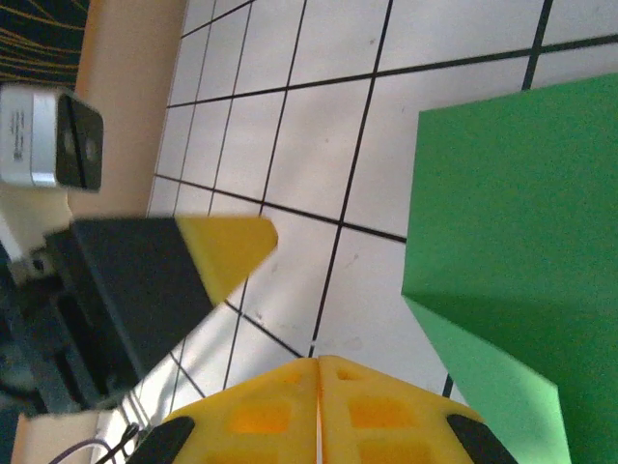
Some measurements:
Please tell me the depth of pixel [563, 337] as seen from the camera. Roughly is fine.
It's 15 cm away.
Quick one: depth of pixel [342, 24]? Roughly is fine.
I'd say 28 cm.
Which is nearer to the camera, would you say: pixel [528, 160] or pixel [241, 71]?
The closer one is pixel [528, 160].
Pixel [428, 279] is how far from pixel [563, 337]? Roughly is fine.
approx 7 cm
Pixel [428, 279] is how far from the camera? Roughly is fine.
20 cm or so.
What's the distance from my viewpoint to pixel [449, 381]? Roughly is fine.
The camera is 19 cm from pixel [449, 381].
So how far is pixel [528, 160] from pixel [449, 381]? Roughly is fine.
My estimate is 11 cm.
